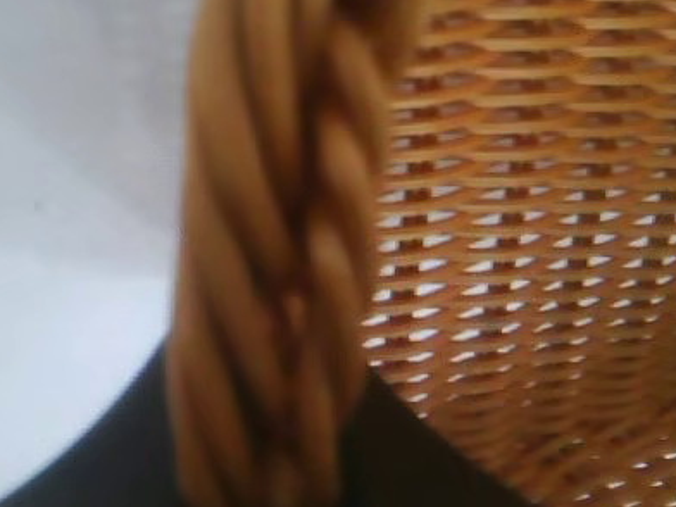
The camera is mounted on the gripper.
Question: Estimate the distance from the camera to the surface at (19, 347). (in cm)
Answer: 21.8 centimeters

Question: Estimate the distance from the camera to the surface at (12, 452). (in cm)
Answer: 23.1 centimeters

Question: Estimate the distance from the camera to the surface at (38, 331). (in cm)
Answer: 21.9 centimeters

Question: Estimate the distance from the camera to the surface at (143, 121). (in cm)
Answer: 20.6 centimeters

Question: Estimate the distance from the camera to the surface at (135, 31). (in cm)
Answer: 19.6 centimeters

